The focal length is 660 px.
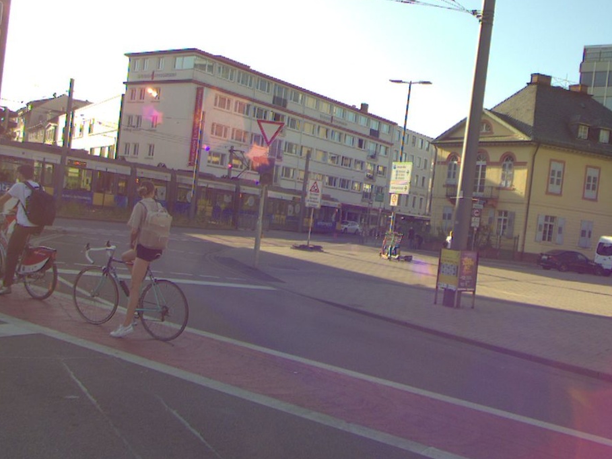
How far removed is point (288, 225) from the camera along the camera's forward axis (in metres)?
54.2

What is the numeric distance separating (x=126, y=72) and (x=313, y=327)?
6617 centimetres

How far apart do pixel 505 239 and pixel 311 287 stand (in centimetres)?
3858

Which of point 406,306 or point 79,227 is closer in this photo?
point 406,306

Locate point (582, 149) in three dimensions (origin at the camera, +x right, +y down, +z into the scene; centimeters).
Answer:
(2136, -596, 5131)

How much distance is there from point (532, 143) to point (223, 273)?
128ft

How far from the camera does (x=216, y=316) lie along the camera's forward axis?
9964 mm

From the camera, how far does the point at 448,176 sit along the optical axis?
56.7 metres

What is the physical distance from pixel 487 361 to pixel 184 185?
40.1 metres

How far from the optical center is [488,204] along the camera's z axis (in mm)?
53053

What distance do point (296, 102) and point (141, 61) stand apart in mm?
18755

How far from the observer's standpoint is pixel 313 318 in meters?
11.2

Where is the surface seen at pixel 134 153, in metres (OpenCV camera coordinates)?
(-18.16, -7.76, 70.26)

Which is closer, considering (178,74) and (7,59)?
(7,59)

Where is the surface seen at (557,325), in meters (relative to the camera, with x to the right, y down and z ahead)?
(5.20, 1.90, 13.77)

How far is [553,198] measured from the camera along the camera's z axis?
168ft

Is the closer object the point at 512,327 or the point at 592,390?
the point at 592,390

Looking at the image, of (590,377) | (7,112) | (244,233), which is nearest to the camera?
(590,377)

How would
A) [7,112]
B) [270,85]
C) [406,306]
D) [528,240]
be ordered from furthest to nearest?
[270,85]
[528,240]
[7,112]
[406,306]

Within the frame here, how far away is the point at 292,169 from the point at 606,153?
37182 mm

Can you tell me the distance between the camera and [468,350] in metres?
9.96

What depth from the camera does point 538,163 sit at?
50672 mm

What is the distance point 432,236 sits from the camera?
161 feet
